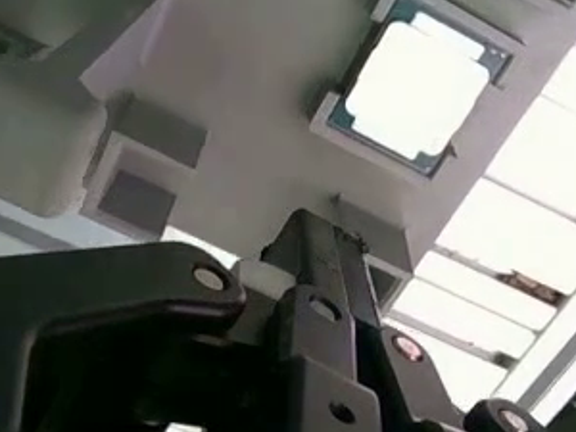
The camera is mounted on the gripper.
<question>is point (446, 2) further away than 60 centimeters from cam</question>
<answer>No</answer>
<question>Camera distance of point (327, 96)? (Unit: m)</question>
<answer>0.296 meters</answer>
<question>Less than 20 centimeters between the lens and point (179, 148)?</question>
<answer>No</answer>
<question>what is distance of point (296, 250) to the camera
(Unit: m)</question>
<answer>0.150 meters</answer>
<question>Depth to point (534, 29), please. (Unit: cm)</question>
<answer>29.4 centimeters</answer>
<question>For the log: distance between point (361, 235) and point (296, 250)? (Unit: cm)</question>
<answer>16.1 centimeters</answer>
